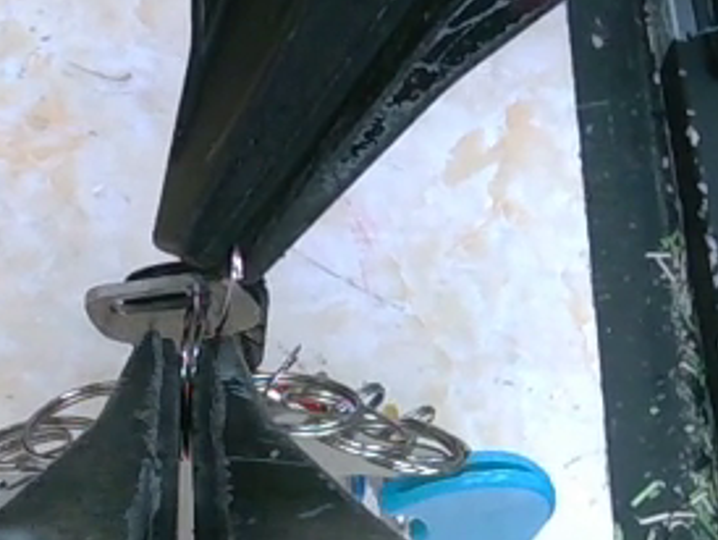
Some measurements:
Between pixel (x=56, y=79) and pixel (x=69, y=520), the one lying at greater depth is pixel (x=56, y=79).
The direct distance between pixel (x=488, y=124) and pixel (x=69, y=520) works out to 13 in.
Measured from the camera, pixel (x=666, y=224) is 16 in away.
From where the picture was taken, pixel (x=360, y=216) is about 15 in away.
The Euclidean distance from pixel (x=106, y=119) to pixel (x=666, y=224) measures 9 in.
